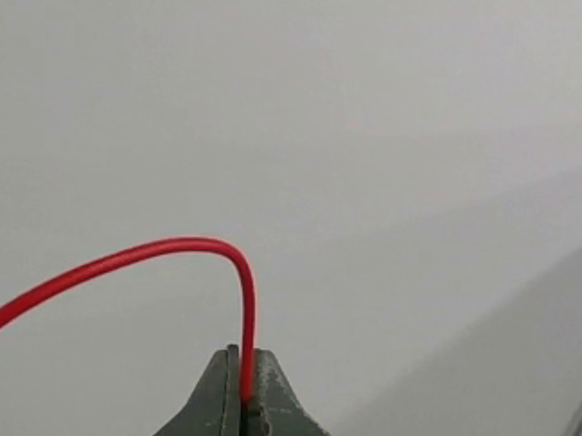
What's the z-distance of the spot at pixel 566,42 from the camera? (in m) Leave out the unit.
0.658
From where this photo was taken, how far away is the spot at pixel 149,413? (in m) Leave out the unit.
0.574
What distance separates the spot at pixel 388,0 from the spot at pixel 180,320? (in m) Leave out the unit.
0.295
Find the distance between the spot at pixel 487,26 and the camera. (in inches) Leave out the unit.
24.0
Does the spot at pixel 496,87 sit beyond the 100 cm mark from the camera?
no
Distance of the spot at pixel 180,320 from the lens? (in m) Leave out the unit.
0.558
